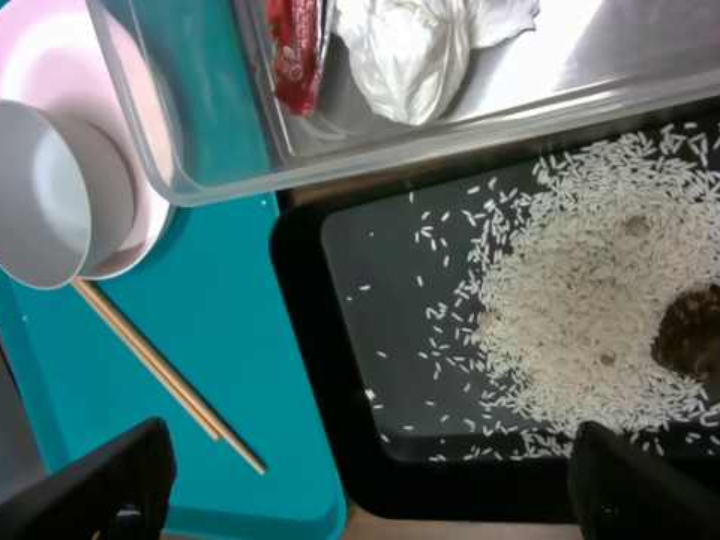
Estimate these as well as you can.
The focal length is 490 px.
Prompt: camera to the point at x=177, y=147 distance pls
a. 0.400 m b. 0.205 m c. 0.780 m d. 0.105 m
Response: b. 0.205 m

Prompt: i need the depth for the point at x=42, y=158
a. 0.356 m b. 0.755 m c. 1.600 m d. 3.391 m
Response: a. 0.356 m

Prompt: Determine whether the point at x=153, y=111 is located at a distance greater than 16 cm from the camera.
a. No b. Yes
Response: b. Yes

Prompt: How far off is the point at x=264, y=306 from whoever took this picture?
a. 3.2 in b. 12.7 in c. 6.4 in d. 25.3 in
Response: b. 12.7 in

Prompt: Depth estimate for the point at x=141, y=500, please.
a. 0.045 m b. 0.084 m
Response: b. 0.084 m

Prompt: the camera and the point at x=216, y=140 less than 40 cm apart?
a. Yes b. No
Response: a. Yes

